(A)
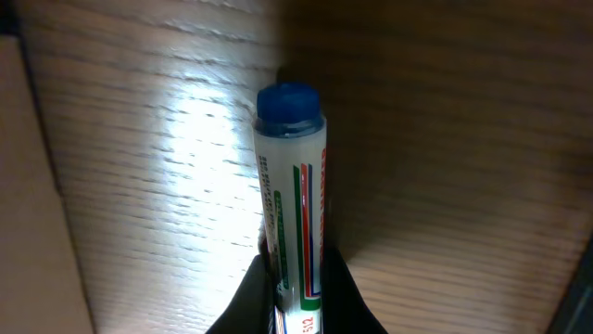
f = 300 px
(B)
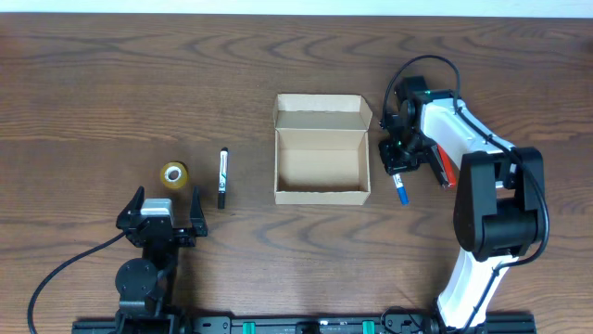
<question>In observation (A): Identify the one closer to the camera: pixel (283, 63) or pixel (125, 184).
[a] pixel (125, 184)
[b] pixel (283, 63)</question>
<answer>b</answer>
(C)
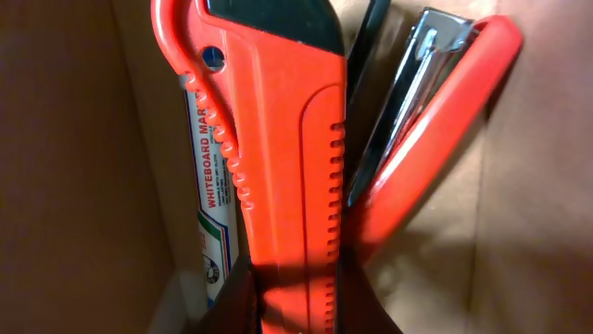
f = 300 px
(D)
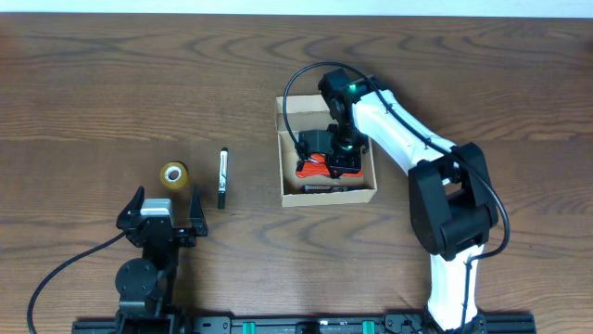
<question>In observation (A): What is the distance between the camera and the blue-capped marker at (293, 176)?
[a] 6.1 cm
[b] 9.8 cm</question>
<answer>a</answer>
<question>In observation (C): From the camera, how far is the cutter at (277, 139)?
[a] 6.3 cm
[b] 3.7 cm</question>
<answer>a</answer>
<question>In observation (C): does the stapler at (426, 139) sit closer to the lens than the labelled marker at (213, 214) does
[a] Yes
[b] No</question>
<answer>a</answer>
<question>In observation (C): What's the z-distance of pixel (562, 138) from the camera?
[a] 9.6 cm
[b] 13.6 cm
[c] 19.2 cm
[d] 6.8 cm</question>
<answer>d</answer>
